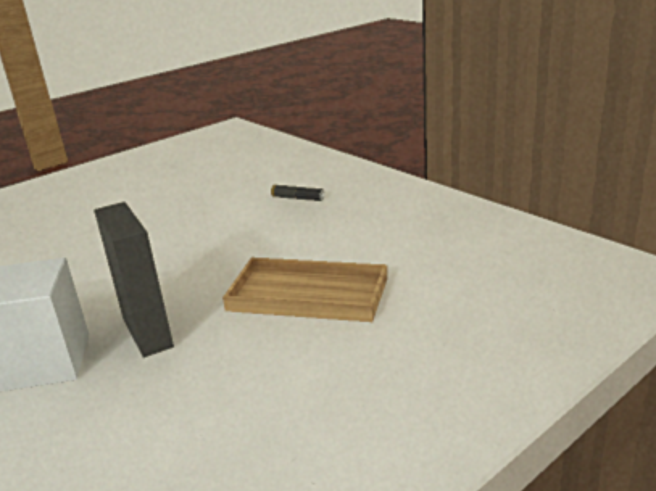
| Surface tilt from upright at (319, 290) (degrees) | 90 |
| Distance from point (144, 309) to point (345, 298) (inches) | 5 |
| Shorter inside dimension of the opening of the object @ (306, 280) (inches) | 2 |
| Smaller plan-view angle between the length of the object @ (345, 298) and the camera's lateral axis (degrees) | 14 |
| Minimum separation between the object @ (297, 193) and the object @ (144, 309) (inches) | 7 |
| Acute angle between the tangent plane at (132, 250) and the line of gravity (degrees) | 0 |
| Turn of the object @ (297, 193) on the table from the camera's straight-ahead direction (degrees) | 66 |
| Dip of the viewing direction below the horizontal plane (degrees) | 28 |
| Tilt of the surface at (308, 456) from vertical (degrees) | 90 |
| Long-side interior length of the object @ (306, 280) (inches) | 3 |
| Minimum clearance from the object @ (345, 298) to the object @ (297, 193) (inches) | 4 |
